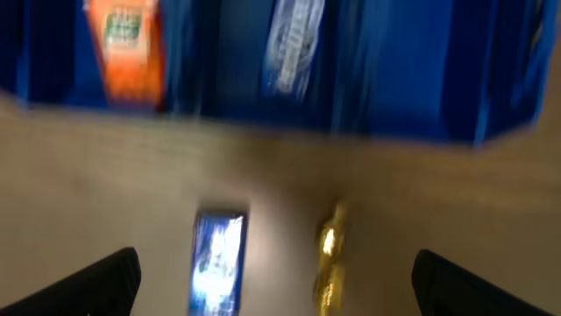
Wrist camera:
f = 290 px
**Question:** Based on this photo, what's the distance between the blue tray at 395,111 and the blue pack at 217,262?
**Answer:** 0.181 meters

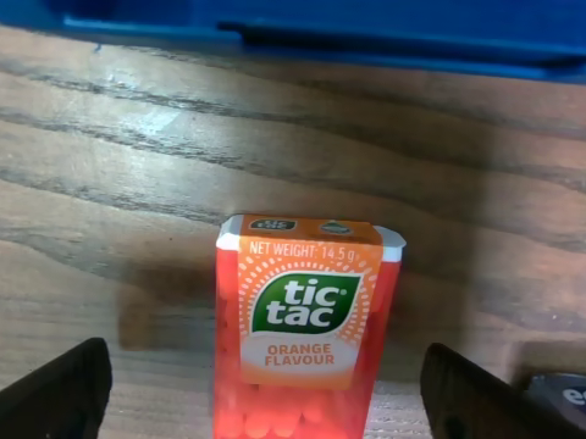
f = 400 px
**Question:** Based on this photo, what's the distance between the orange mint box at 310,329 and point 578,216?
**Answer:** 0.069 meters

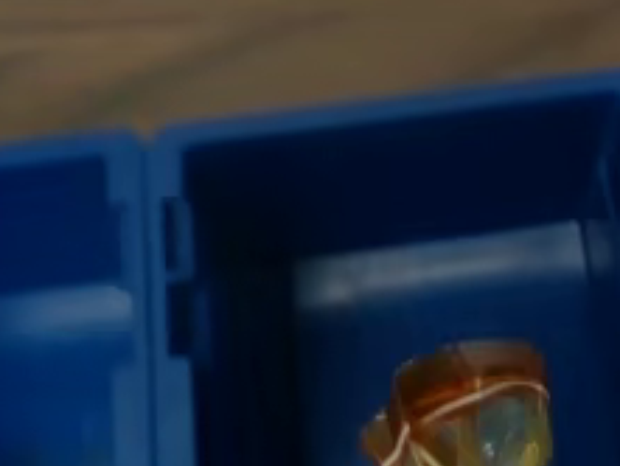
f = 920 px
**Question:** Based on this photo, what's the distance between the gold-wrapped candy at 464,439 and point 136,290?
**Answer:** 0.099 meters

